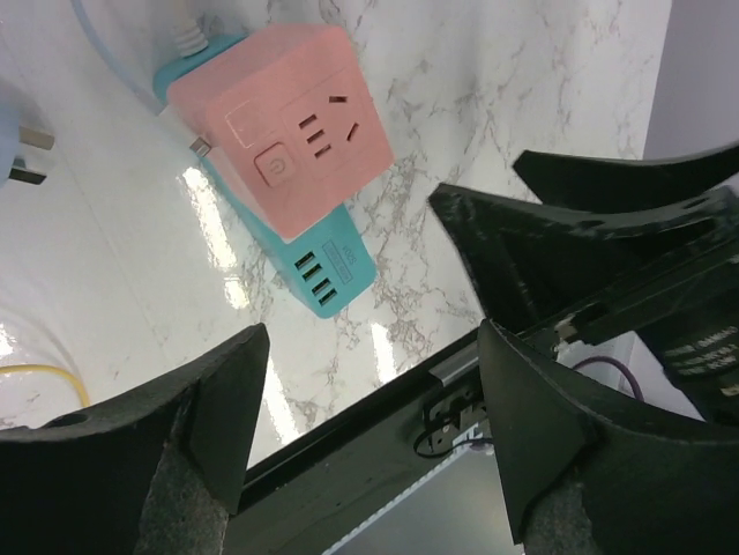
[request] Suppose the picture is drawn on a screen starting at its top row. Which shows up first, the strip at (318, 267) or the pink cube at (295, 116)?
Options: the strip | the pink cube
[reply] the pink cube
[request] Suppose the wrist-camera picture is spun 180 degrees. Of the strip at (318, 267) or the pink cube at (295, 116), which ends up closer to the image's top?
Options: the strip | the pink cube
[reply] the strip
